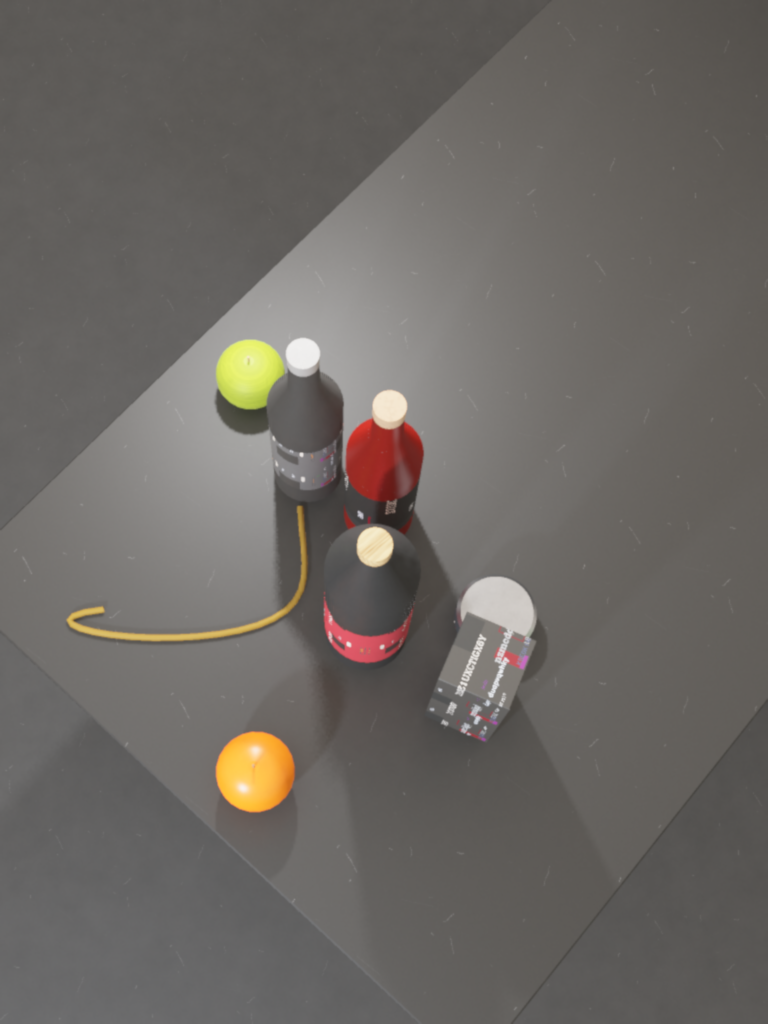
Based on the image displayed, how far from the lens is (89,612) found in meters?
1.423

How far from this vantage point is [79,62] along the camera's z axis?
2.446 metres

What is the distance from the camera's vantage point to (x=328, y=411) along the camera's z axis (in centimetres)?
128.9

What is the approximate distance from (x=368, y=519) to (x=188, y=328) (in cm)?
100.6

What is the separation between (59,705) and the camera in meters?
2.072

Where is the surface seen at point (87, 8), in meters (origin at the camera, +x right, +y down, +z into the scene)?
(-0.550, -0.934, 2.484)

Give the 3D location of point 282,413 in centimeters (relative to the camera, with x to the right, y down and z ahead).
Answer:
(-9.8, -9.5, 128.7)

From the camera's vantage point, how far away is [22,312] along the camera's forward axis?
7.487ft

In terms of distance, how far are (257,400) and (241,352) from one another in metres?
0.055

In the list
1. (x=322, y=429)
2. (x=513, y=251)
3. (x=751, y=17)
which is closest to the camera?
(x=322, y=429)

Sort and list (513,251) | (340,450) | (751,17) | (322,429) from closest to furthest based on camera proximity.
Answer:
(322,429), (340,450), (513,251), (751,17)

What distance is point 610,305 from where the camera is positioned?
1.570m

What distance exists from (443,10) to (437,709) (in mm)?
1629

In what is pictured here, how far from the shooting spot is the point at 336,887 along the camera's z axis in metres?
1.349

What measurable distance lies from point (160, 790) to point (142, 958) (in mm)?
243

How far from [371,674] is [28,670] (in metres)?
0.863

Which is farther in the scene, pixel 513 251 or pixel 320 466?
pixel 513 251

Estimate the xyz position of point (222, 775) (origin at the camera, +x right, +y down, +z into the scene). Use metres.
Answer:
(-0.160, 0.260, 1.323)

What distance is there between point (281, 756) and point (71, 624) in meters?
0.276

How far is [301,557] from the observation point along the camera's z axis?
145.4 centimetres

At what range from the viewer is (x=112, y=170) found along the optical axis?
2.377 meters

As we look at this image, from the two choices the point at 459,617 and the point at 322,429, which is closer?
the point at 322,429

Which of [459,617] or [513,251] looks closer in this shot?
[459,617]
